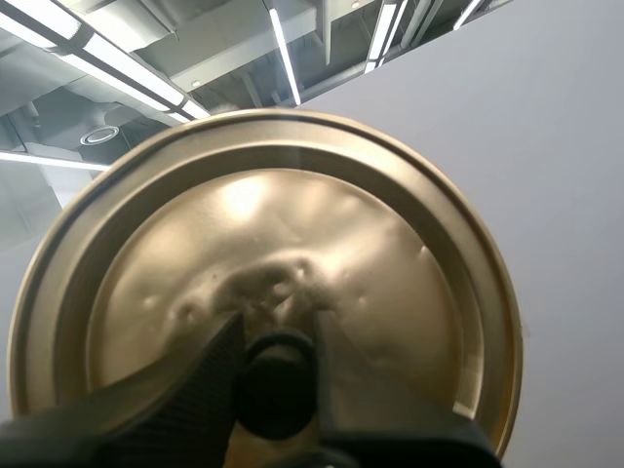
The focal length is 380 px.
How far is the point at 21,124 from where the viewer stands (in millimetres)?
2193

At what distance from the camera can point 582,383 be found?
413 millimetres

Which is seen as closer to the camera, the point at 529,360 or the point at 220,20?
the point at 529,360

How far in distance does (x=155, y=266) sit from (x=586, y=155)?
1.684 ft

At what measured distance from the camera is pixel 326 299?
0.140 meters

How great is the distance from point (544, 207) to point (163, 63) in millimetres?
2779

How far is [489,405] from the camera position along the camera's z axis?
138 millimetres

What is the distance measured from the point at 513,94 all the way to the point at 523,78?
0.025m

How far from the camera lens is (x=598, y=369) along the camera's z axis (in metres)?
0.411

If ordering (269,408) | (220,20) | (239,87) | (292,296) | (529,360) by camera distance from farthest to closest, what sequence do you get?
(239,87)
(220,20)
(529,360)
(292,296)
(269,408)

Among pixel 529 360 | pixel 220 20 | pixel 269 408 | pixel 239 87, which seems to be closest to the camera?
pixel 269 408

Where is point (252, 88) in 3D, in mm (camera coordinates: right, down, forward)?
(-620, -1336, 3516)

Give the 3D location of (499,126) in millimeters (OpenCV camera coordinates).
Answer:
(231, -134, 479)

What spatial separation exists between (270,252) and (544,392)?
42.0 cm

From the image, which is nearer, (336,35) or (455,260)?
(455,260)

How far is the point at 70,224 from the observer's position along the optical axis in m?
0.133

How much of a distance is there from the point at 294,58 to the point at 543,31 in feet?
10.509

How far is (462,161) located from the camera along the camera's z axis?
477 millimetres

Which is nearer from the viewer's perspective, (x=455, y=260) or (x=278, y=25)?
(x=455, y=260)

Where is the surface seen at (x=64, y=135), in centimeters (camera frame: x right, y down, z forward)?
(-147.9, -56.4, 218.6)

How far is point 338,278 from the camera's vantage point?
141mm

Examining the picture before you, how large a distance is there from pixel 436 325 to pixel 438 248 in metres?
0.029

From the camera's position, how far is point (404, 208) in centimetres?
14.3
